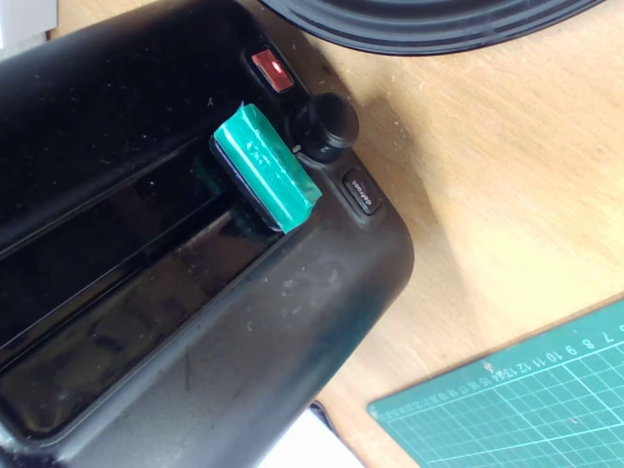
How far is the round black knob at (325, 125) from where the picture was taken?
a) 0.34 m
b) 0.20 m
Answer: b
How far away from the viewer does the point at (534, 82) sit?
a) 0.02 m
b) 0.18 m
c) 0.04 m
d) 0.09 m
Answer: b
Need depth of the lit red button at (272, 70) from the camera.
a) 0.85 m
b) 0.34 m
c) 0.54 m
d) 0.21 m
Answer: d
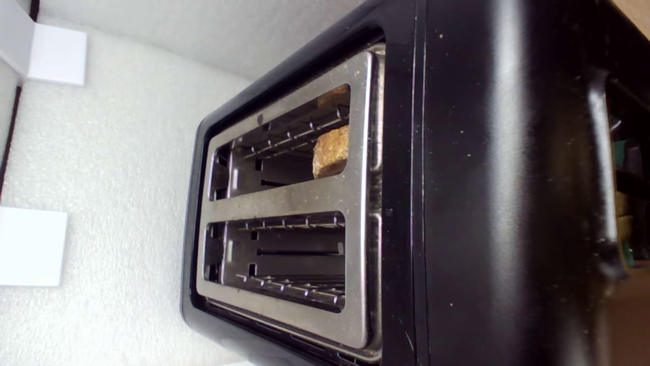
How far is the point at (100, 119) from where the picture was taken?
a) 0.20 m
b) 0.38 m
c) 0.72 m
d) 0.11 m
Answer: b
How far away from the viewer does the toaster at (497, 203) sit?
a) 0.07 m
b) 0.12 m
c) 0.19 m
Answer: b
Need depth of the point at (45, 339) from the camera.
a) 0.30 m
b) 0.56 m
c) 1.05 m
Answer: a
